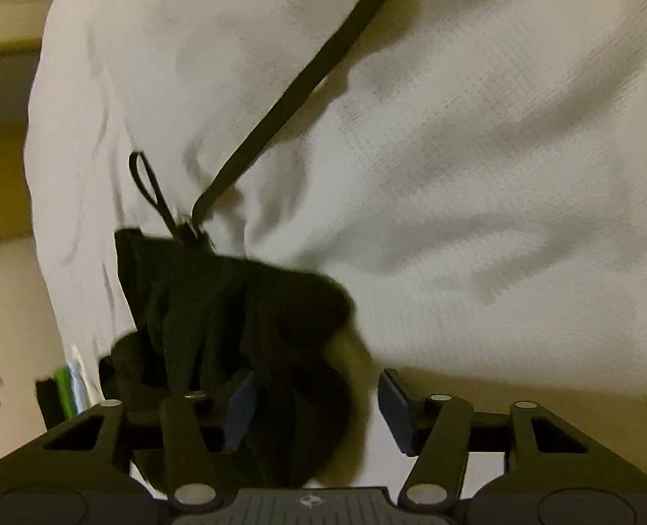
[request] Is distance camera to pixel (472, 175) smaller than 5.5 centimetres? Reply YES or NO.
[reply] NO
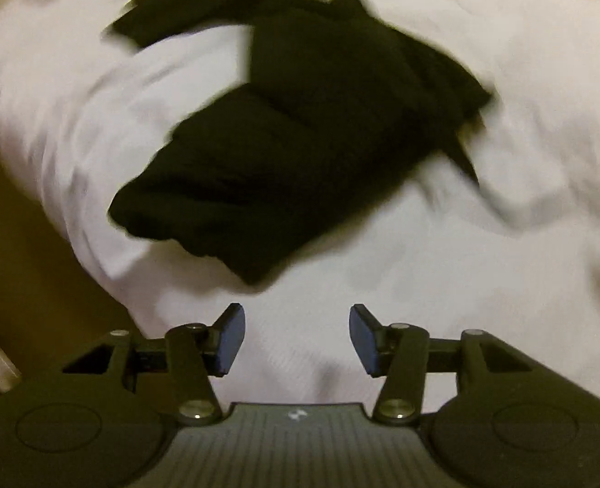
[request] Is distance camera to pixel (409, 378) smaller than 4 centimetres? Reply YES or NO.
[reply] NO
